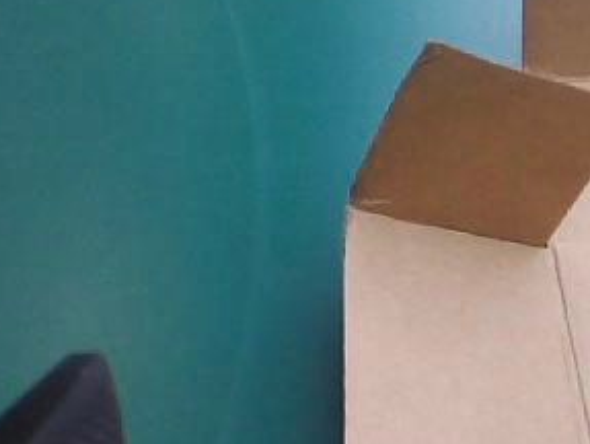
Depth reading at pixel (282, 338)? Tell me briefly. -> 44.7 cm or so.
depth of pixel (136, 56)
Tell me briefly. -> The camera is 57.3 cm from pixel (136, 56).
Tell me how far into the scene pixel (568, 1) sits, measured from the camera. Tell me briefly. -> The camera is 48.7 cm from pixel (568, 1).
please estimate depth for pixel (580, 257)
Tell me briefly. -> It's roughly 45.4 cm from the lens.
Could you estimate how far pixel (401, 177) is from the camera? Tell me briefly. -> Depth: 42.0 cm.
